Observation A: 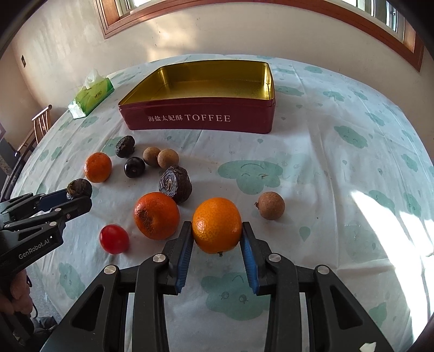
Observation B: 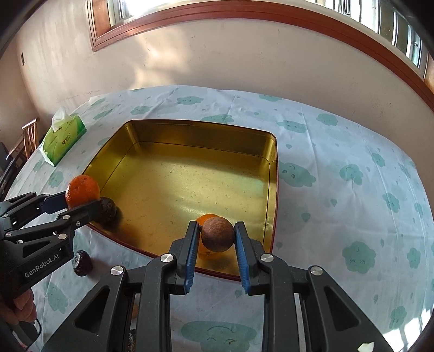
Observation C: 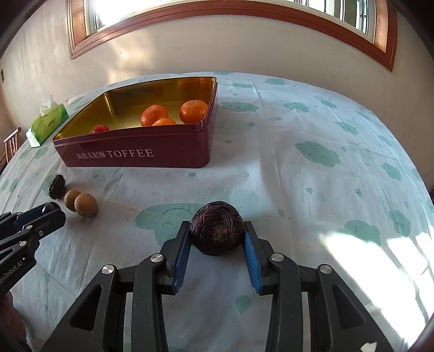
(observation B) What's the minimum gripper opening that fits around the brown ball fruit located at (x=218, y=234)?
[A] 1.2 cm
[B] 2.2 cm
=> [B]
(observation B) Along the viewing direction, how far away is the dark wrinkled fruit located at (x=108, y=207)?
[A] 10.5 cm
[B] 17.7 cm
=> [B]
